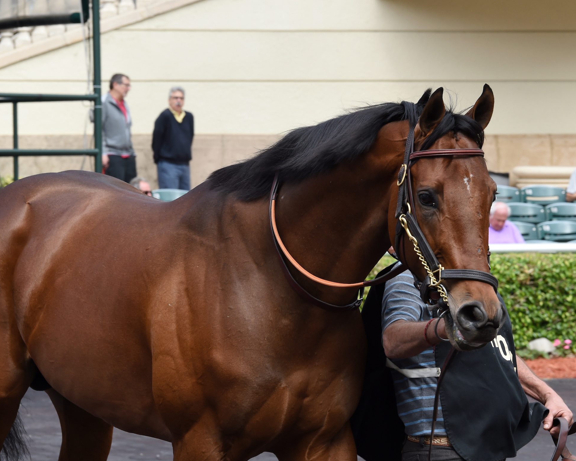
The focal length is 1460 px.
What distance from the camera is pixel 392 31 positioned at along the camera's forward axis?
2198 cm

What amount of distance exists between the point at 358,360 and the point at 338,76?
56.2 feet

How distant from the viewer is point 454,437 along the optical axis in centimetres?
475

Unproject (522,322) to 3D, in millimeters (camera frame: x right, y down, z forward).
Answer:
(2149, 842, 13339)

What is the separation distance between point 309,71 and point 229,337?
17401mm

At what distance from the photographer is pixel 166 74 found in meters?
21.3

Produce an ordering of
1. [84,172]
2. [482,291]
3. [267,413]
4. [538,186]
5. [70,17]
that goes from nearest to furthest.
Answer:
[482,291] < [267,413] < [84,172] < [70,17] < [538,186]

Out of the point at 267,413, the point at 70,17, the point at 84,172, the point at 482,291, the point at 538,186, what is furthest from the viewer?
the point at 538,186

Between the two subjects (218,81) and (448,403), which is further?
(218,81)

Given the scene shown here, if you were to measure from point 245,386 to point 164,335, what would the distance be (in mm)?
400

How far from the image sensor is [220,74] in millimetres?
21434

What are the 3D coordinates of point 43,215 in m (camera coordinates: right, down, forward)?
(-1.04, -0.07, 6.17)

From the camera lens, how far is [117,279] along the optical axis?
5226 mm

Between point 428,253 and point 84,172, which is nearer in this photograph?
point 428,253

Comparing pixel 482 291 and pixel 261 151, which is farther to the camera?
pixel 261 151

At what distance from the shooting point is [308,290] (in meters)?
4.56

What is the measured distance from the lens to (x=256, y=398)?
4473 mm

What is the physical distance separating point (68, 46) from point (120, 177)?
14.3 feet

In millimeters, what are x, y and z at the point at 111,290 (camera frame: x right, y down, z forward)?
(-635, 216, 5238)

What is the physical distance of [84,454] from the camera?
6.64m

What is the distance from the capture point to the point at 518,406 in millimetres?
4904

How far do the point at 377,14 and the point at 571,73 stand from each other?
316 cm

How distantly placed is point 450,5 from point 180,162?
17.4ft
